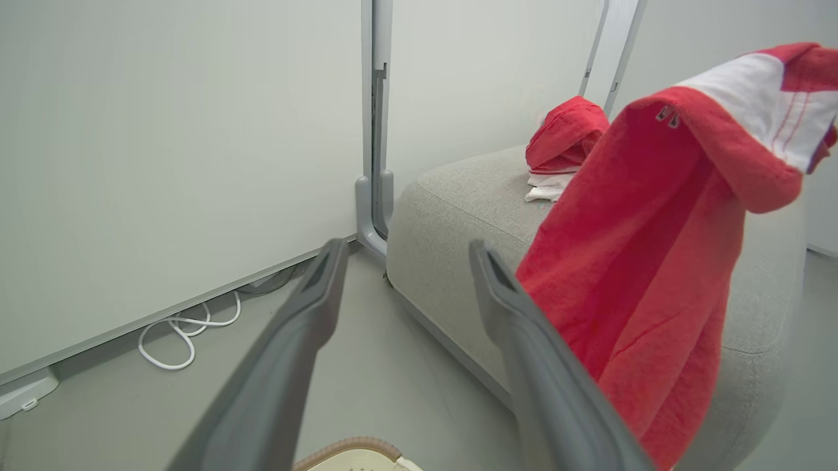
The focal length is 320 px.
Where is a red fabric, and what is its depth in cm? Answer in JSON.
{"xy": [563, 141], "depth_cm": 42.2}
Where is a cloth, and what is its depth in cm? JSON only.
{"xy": [708, 149], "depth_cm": 13.7}
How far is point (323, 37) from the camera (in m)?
0.594
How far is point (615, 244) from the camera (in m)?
0.186
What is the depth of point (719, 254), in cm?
15.9
